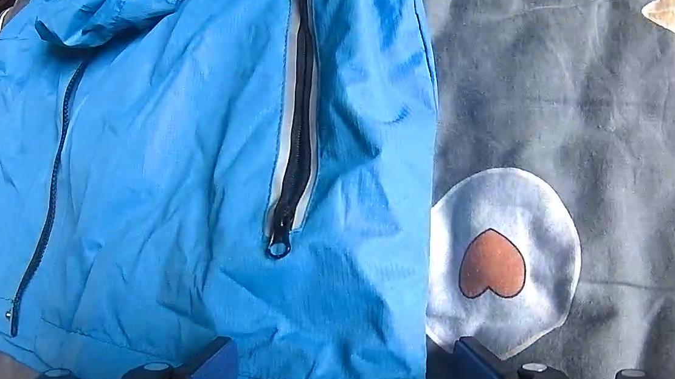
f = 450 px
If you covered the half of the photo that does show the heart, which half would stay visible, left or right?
left
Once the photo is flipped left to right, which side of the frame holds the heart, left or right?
left
